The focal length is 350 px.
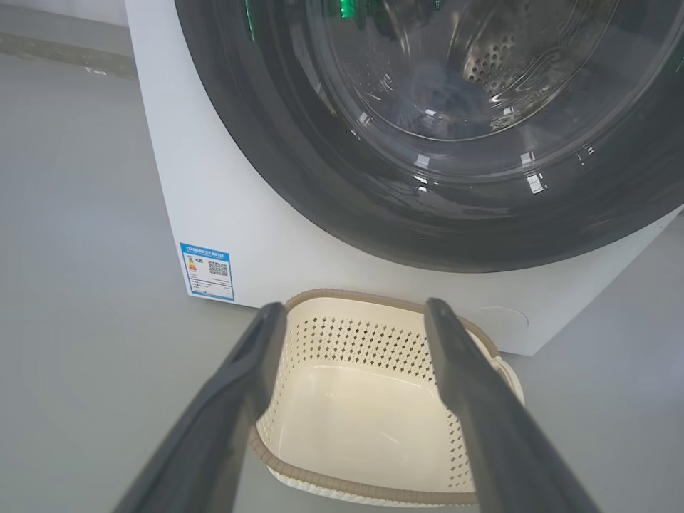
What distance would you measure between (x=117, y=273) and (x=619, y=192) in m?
0.680

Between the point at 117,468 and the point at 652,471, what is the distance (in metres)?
0.717

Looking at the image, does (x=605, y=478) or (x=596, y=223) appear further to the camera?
(x=605, y=478)

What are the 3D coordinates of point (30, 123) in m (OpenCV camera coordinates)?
(-0.685, -0.292, 0.780)

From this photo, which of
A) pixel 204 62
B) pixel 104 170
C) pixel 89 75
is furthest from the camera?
pixel 89 75

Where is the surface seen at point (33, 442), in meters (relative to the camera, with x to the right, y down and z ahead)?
(-0.346, 0.209, 0.404)

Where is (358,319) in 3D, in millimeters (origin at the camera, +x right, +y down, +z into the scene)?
(23, 87, 484)

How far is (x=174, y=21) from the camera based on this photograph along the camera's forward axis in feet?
0.959

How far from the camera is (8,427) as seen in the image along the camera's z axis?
1.341ft

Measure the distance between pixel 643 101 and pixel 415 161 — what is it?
198mm

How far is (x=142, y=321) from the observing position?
1.741ft

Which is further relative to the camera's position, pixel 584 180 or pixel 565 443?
pixel 565 443

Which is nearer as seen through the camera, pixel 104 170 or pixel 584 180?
pixel 584 180

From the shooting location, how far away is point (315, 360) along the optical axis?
1.717 ft

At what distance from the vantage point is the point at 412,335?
49.3 cm

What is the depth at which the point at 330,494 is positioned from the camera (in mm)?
324

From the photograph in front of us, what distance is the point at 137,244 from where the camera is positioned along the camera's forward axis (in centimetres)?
63.4

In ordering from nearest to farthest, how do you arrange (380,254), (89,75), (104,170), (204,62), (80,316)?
(204,62) < (380,254) < (80,316) < (104,170) < (89,75)

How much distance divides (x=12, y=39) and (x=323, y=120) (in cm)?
112.2

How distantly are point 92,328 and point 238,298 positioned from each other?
0.201 metres

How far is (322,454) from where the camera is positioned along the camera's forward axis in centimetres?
44.7

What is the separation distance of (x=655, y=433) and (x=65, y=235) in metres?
1.035

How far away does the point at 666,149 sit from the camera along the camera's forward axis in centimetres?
27.0
